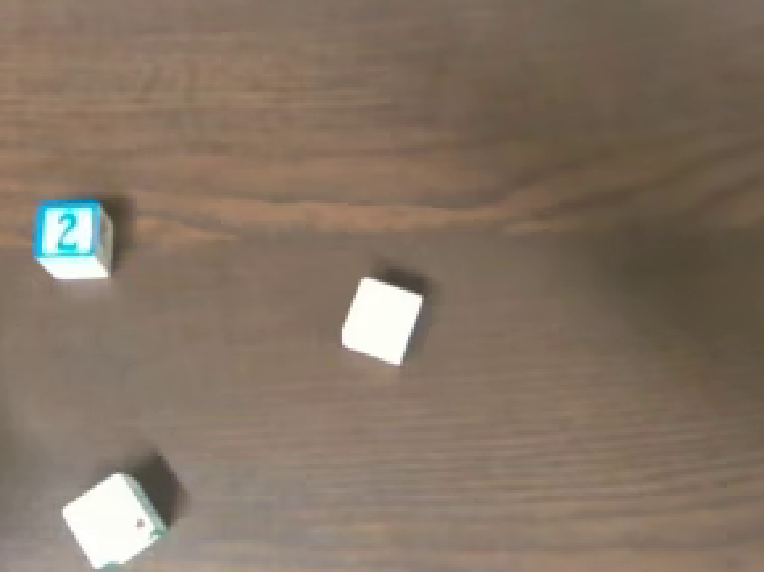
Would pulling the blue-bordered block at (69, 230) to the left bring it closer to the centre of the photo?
no

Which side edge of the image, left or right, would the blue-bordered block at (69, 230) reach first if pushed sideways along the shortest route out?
left

